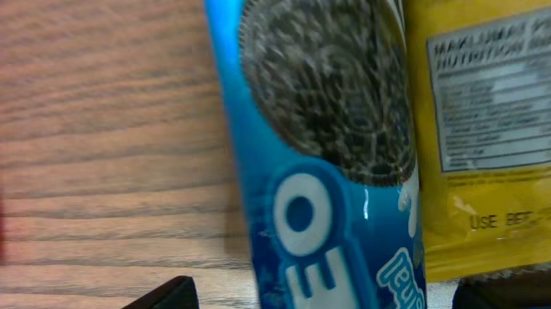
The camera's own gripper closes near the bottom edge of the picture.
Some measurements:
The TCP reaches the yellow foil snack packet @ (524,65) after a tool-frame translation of 4.2 cm to the right, 6.4 cm up and 0.2 cm back.
